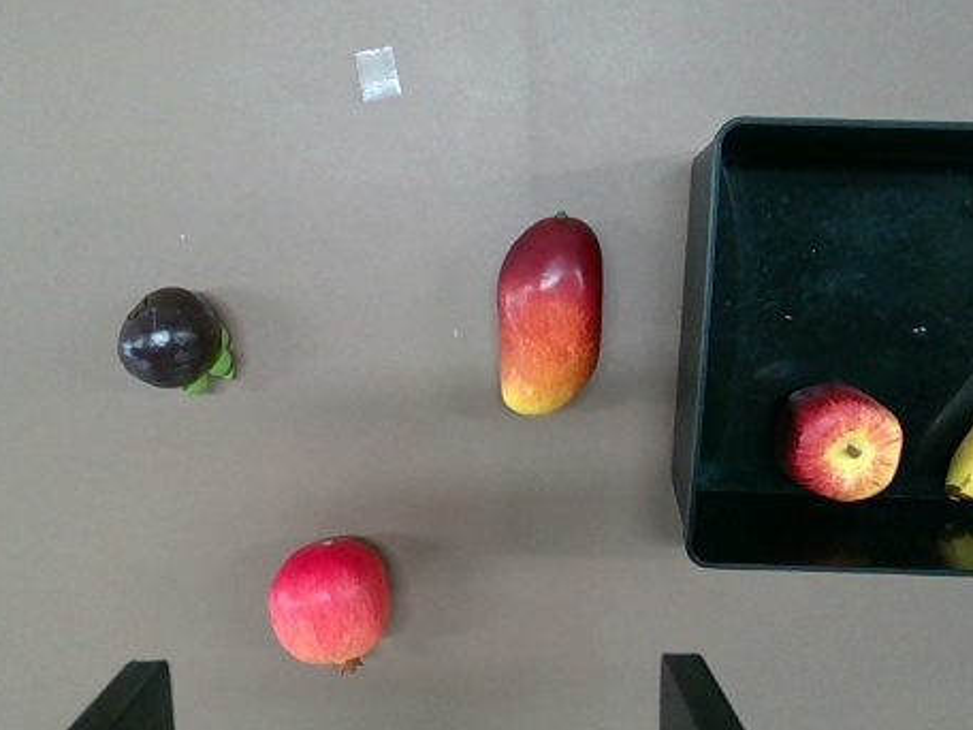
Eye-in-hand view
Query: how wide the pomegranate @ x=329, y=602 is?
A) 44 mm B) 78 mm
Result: B
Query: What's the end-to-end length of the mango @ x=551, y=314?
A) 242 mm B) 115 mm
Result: B
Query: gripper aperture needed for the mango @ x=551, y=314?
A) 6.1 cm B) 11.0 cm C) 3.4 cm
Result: A
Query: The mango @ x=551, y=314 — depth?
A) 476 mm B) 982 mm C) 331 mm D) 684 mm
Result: A
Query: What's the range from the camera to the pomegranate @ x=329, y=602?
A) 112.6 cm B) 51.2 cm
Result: B
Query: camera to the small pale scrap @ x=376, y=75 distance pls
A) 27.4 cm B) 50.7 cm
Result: B
